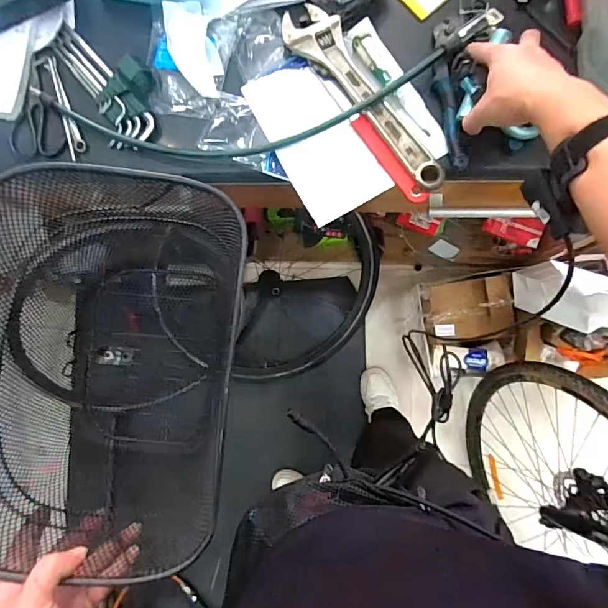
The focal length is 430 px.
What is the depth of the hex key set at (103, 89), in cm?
59.8
